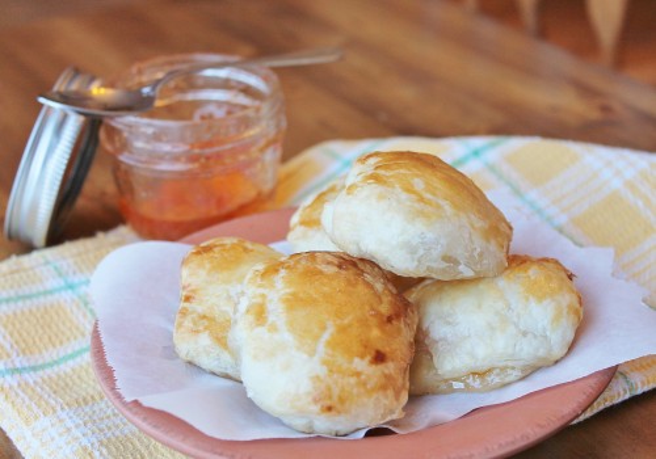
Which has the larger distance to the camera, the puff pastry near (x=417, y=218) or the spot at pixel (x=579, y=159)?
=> spot at pixel (x=579, y=159)
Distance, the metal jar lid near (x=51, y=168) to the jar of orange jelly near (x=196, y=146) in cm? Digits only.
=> 5.6
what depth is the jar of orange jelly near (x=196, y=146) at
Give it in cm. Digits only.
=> 56.0
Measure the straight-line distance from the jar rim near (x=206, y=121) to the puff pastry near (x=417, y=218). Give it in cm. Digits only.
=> 14.8
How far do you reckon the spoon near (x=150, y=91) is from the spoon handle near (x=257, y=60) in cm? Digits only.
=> 4.8
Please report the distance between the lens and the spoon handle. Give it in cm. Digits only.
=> 59.2
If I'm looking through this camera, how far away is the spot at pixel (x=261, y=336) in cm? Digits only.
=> 42.4
